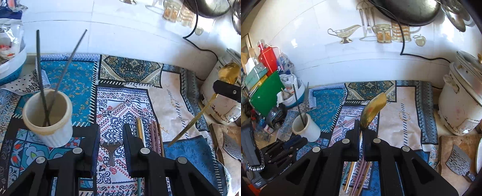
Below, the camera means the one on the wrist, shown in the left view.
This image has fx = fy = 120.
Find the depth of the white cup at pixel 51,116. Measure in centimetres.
~21.3 centimetres
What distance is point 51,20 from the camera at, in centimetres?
~29.1 centimetres
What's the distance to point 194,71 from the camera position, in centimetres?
~49.3 centimetres
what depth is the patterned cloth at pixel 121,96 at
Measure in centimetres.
~37.8 centimetres
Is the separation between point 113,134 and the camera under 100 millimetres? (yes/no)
no
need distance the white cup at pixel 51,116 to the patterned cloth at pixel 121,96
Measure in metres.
~0.220 metres
